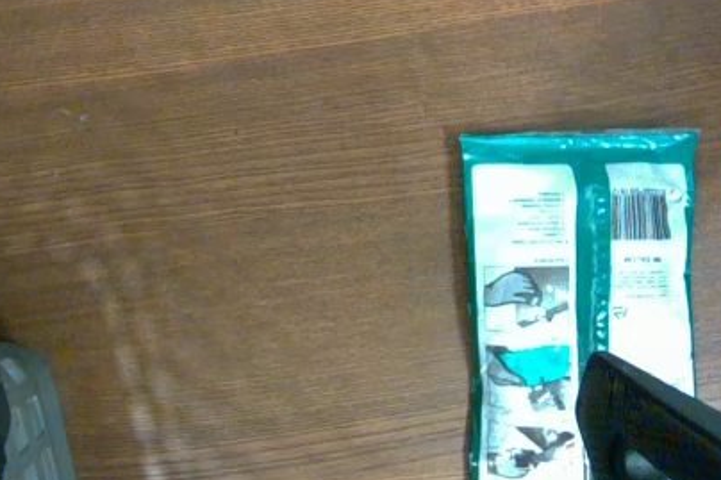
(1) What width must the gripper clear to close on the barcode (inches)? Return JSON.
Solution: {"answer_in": 1.3}
